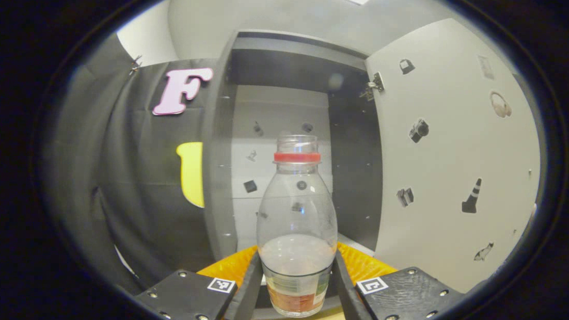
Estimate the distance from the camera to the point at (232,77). Somewhere near 40.4 centimeters.
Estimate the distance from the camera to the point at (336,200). Somewhere near 59.5 centimeters.
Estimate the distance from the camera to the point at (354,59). Somewhere near 40.3 centimeters.
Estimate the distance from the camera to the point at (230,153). Somewhere near 51.5 centimeters.
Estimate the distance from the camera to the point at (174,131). Somewhere near 64.5 centimeters.
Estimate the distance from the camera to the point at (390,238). Somewhere near 29.7 centimeters.
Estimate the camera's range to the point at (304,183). Depth: 10.9 centimeters.
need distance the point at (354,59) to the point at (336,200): Around 58.2 centimeters, point to point.
